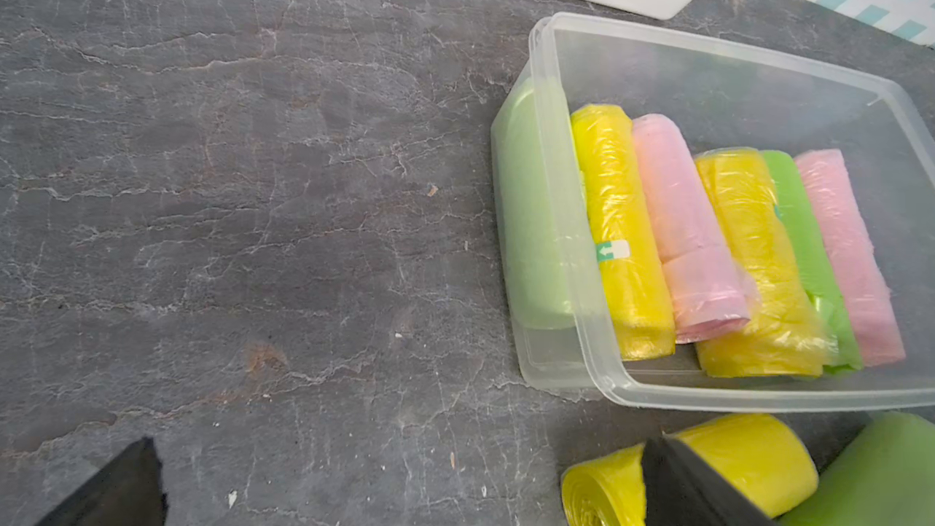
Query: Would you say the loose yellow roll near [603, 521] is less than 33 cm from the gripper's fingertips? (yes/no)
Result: Yes
